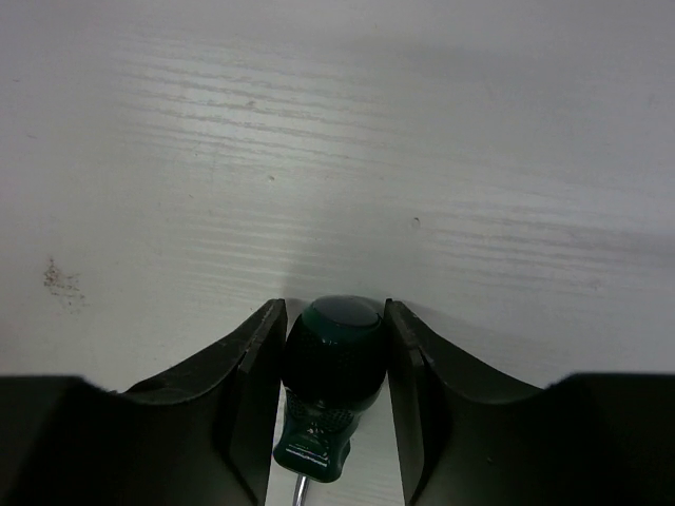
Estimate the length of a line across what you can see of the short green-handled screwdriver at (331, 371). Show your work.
Actual size: about 6.0 cm
Edges: (301, 475), (353, 298)
Apparent size = sqrt((353 - 301)^2 + (475 - 298)^2) = 184 px
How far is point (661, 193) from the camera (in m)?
0.14
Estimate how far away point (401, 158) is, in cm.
14.2
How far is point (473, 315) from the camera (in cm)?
14.7
